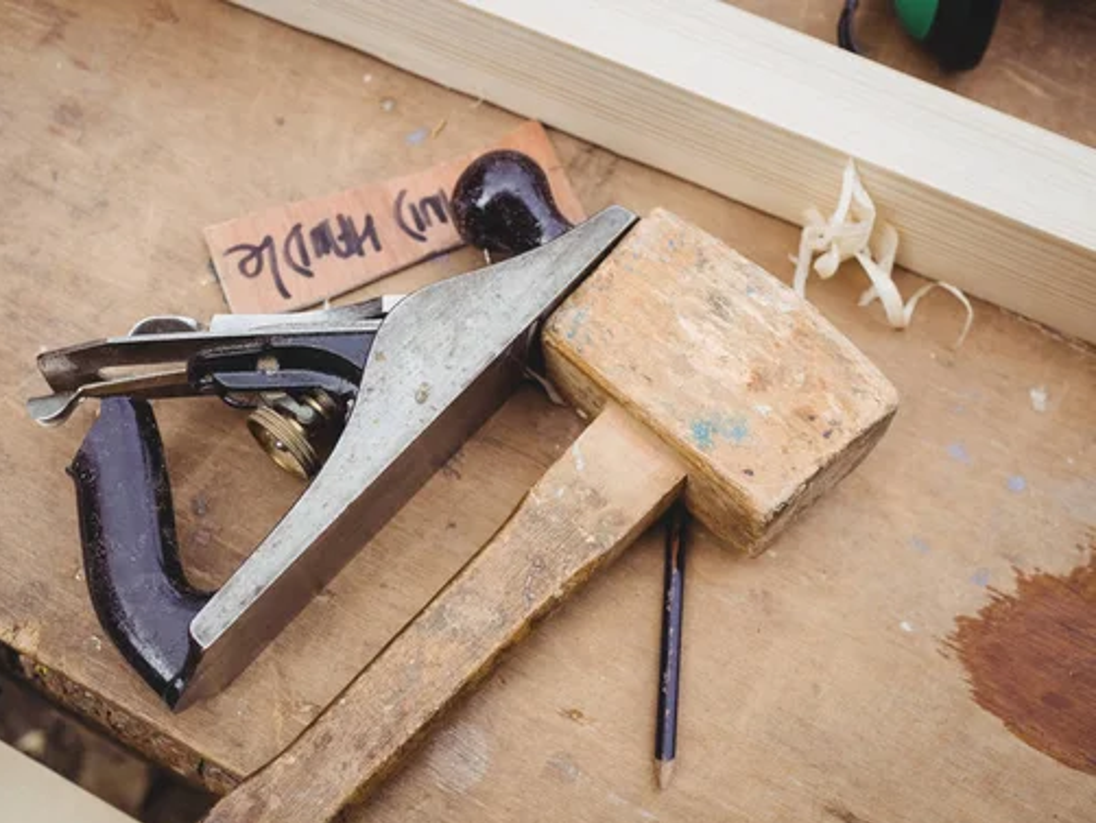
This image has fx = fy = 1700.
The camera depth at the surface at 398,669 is six hundred forty-one millimetres.
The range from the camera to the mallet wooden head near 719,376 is six hundred fifty-one millimetres.
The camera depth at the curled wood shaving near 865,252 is seven hundred eighteen millimetres.
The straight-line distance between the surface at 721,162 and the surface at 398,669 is two hundred fifty-nine millimetres.
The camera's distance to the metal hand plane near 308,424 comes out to six hundred sixty-three millimetres.
